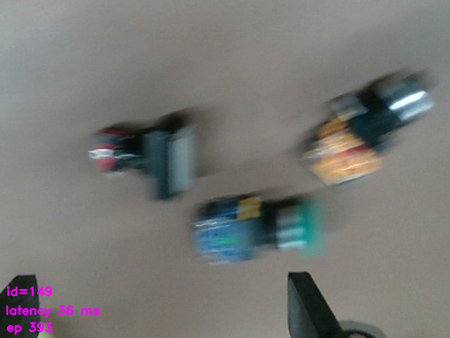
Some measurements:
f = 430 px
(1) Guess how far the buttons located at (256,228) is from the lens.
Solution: 27.5 cm
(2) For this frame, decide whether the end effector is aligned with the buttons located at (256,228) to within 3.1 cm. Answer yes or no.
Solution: no
